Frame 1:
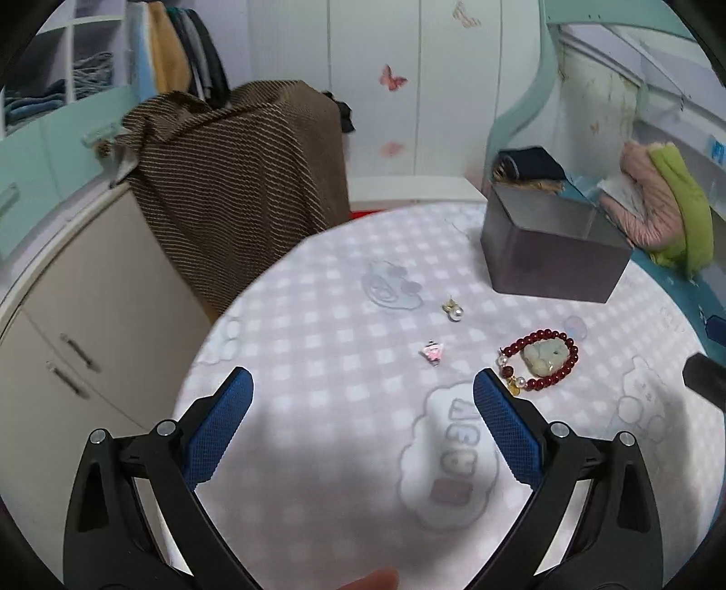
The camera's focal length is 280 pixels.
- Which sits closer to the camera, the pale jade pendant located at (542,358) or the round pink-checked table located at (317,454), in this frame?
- the round pink-checked table
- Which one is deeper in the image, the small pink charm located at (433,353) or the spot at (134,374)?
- the spot at (134,374)
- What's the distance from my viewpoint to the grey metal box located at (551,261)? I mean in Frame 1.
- 195 millimetres
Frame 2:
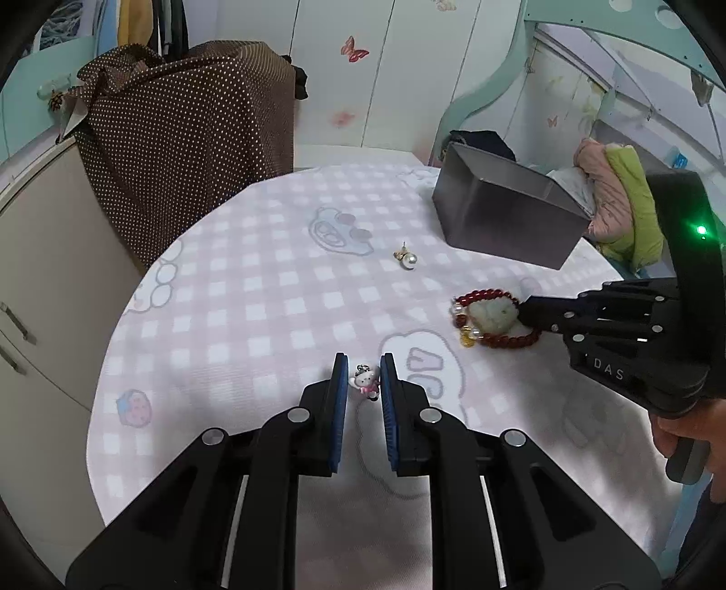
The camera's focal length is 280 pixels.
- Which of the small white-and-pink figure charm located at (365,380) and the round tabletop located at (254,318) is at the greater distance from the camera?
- the round tabletop
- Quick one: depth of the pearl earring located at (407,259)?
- 202 millimetres
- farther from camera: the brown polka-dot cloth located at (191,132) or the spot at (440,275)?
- the brown polka-dot cloth located at (191,132)
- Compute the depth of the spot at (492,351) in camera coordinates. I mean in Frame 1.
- 186 millimetres
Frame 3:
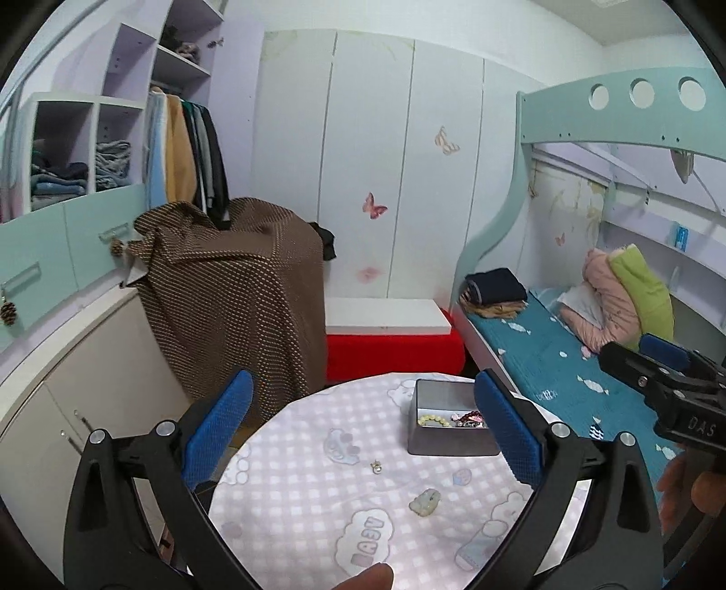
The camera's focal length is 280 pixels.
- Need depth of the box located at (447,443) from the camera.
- 320 millimetres
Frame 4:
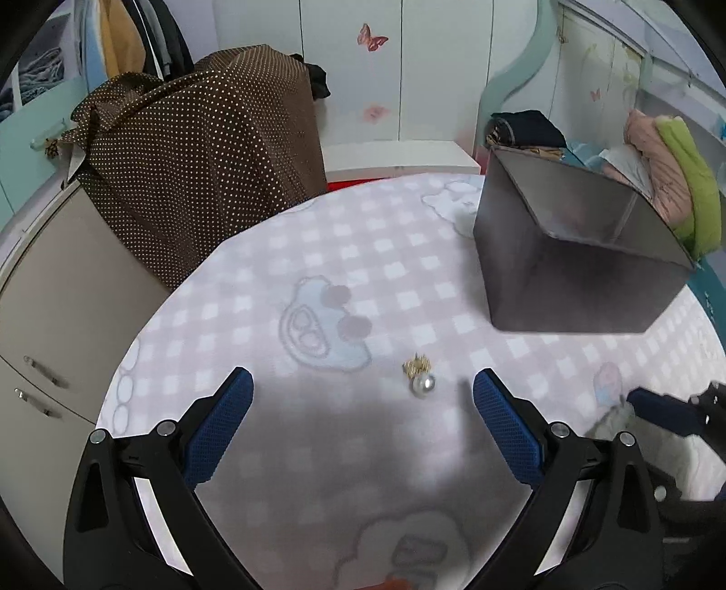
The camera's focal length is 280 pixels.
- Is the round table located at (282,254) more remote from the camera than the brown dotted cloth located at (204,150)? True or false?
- false
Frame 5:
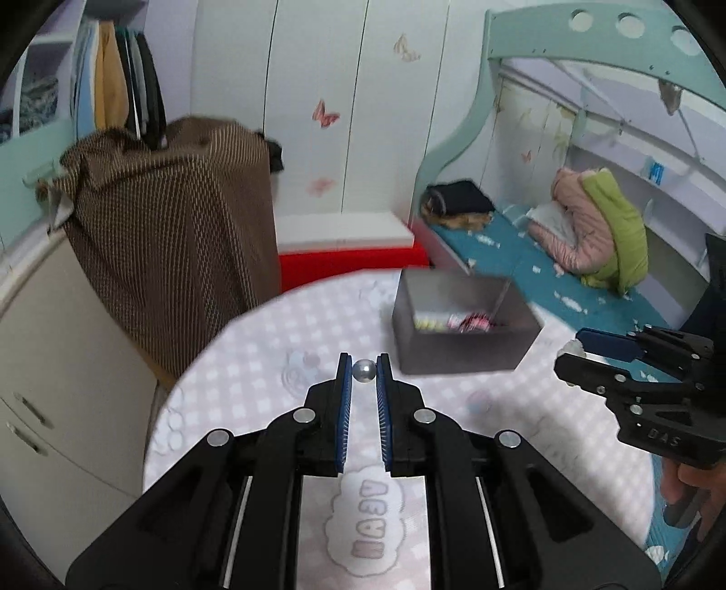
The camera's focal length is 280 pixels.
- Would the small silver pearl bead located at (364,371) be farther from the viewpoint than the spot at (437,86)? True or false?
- false
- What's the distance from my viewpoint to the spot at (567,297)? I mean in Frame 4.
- 111 millimetres
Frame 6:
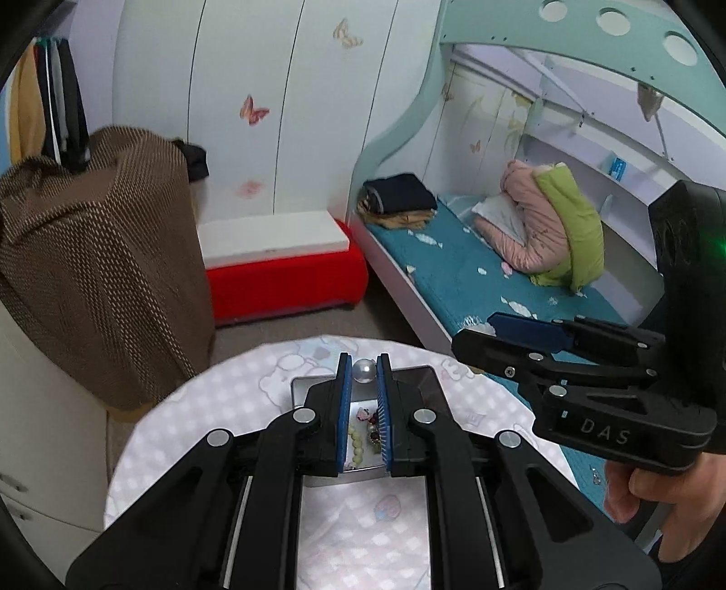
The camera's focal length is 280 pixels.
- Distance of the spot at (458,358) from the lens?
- 140 millimetres
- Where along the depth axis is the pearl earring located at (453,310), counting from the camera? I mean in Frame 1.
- 211 millimetres
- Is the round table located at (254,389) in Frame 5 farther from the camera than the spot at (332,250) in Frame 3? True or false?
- false
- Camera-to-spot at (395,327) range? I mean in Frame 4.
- 146 millimetres
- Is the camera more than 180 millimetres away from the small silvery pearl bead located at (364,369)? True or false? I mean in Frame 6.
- false
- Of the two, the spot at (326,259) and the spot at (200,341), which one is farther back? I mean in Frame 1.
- the spot at (200,341)
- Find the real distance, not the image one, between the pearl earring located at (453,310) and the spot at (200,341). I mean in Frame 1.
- 910 millimetres
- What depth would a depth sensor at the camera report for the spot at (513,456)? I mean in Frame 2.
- 57 millimetres
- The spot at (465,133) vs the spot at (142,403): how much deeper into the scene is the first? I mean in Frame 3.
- 609 millimetres
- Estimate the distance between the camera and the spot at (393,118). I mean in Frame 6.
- 1132 millimetres
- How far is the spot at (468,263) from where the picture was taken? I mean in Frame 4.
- 174 millimetres
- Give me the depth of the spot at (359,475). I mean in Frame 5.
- 187 millimetres
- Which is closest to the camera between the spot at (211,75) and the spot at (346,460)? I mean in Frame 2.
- the spot at (346,460)
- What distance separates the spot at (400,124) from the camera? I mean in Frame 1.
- 1123 millimetres
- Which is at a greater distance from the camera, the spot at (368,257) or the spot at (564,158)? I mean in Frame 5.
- the spot at (564,158)
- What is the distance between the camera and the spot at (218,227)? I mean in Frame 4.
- 502 millimetres
